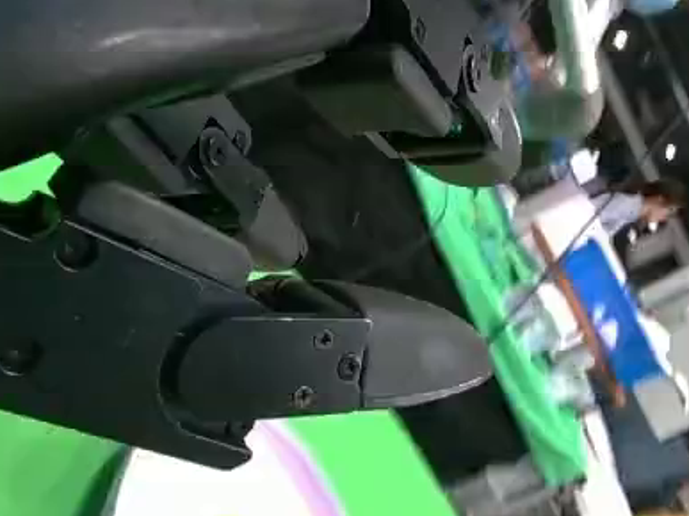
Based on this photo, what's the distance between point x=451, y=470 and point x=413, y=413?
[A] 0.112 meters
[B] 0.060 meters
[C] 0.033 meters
[A]
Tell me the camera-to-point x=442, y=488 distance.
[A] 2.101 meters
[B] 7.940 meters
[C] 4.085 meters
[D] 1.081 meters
[D]
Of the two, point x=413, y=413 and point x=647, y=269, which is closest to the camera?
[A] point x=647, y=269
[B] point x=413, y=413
[B]
